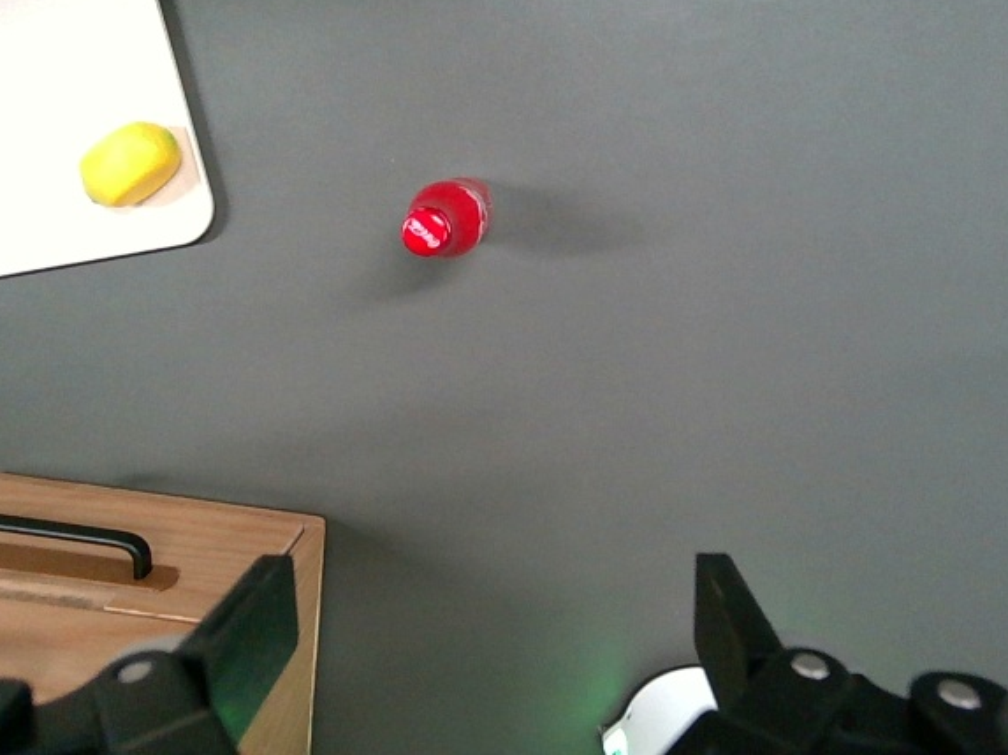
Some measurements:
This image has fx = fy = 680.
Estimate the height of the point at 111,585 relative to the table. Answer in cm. 14.4
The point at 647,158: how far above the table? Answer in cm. 0.0
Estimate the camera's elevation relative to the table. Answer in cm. 56.5
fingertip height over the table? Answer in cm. 42.7
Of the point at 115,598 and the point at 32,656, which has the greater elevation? point at 32,656
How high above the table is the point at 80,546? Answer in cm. 10.4
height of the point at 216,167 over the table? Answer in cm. 0.0
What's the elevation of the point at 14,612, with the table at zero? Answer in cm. 17.2
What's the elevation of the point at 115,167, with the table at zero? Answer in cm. 4.8
